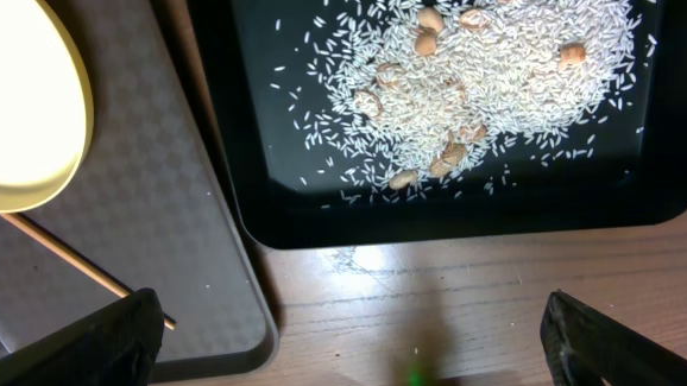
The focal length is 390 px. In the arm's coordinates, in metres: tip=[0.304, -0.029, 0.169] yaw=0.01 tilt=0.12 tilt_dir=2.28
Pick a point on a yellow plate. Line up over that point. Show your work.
Yellow plate: pixel (32, 109)
Going straight down, the gripper lands at: (368, 147)
Error right in the image ≈ -0.244 m
Error up in the image ≈ 0.022 m
Image right, in the arm's axes = (cos(yaw), sin(yaw)) = (cos(0.01), sin(0.01)) = (1.000, 0.010)
Image up, in the arm's axes = (-sin(yaw), cos(yaw)) = (-0.010, 1.000)
Move = error right · image right + error up · image up = -0.244 · (1.000, 0.010) + 0.022 · (-0.010, 1.000) = (-0.244, 0.020) m
New position = tip + move = (0.304, -0.029) + (-0.244, 0.020) = (0.060, -0.009) m
Distance to move = √((-0.244)² + 0.020²) = 0.245 m
Lined up to begin with (within 0.02 m)? 0.245 ≥ 0.02, so no
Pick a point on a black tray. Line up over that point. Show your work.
Black tray: pixel (629, 187)
Going straight down, the gripper lands at: (368, 147)
Error right in the image ≈ 0.173 m
Error up in the image ≈ -0.021 m
Image right, in the arm's axes = (cos(yaw), sin(yaw)) = (cos(0.01), sin(0.01)) = (1.000, 0.010)
Image up, in the arm's axes = (-sin(yaw), cos(yaw)) = (-0.010, 1.000)
Move = error right · image right + error up · image up = 0.173 · (1.000, 0.010) + (-0.021) · (-0.010, 1.000) = (0.173, -0.019) m
New position = tip + move = (0.304, -0.029) + (0.173, -0.019) = (0.477, -0.048) m
Distance to move = √(0.173² + (-0.019)²) = 0.174 m
Lined up to begin with (within 0.02 m)? 0.174 ≥ 0.02, so no
